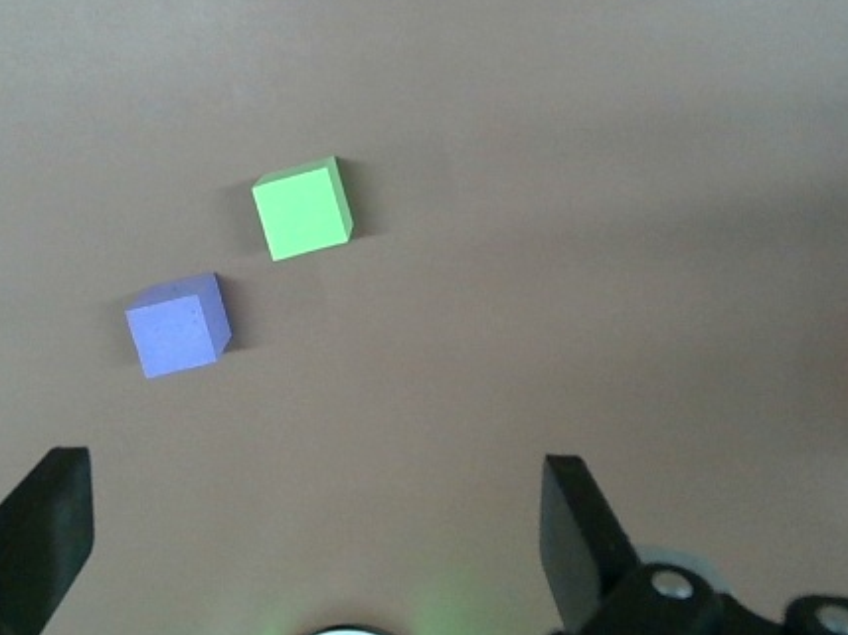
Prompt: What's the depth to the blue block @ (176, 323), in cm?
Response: Estimated at 60.9 centimetres.

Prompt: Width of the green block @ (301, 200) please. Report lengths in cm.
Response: About 6.6 centimetres across.

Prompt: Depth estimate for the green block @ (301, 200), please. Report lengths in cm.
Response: Estimated at 58.3 centimetres.

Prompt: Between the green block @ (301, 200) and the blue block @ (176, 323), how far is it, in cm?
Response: Estimated: 14.3 centimetres.

